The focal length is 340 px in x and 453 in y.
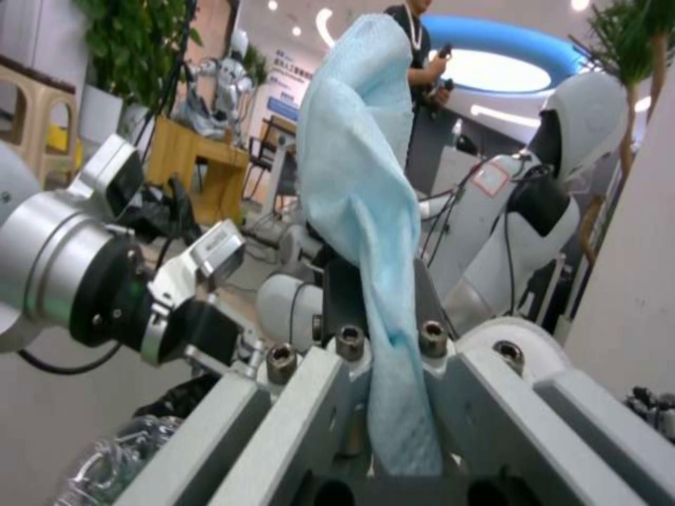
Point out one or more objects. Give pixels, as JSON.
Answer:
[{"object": "pale blue mask", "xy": [358, 211]}, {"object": "clear bottle", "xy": [120, 457]}]

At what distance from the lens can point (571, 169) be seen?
2.793 feet

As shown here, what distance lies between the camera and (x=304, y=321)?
0.86 meters

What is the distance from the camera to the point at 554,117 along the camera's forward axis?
86.9 cm

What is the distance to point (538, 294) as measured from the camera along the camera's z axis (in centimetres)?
201.0

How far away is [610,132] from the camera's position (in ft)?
2.70

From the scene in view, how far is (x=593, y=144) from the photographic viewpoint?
834 millimetres

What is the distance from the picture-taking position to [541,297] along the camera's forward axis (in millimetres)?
1999

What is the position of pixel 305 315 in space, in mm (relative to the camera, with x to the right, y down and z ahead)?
(-78, 122, 860)

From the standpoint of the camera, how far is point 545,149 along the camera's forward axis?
0.87m
